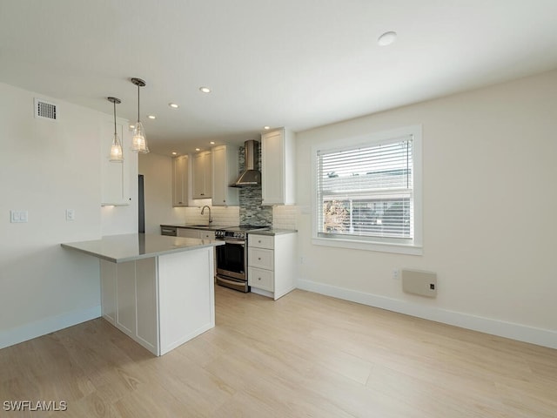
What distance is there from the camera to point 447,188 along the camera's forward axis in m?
2.60

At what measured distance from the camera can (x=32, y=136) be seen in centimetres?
238

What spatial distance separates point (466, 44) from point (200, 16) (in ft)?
6.30

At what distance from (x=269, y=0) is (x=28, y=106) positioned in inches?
105

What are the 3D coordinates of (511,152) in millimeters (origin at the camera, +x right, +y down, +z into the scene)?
(2287, -551, 2279)

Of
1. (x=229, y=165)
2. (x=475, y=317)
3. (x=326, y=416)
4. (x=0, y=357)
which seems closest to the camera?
(x=326, y=416)

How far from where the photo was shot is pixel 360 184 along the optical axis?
322cm

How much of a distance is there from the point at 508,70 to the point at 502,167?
34.8 inches

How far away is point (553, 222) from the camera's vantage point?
83.4 inches

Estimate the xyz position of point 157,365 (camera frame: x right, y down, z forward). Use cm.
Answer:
(-100, 128, 191)

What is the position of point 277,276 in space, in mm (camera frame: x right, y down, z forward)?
(-19, 973, 3346)

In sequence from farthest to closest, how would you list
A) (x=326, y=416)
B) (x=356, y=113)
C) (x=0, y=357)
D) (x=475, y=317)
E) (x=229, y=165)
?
(x=229, y=165) → (x=356, y=113) → (x=475, y=317) → (x=0, y=357) → (x=326, y=416)

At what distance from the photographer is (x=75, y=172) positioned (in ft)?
8.77

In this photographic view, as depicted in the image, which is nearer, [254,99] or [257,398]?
[257,398]

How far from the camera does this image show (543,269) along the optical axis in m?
2.17

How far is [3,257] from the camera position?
7.23ft

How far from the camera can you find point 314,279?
3611 millimetres

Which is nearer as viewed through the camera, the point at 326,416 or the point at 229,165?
the point at 326,416

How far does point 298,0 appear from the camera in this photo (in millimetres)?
1357

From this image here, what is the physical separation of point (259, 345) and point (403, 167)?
261cm

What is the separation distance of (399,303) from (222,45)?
327 cm

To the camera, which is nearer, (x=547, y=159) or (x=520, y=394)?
(x=520, y=394)

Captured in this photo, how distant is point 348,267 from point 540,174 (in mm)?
2168
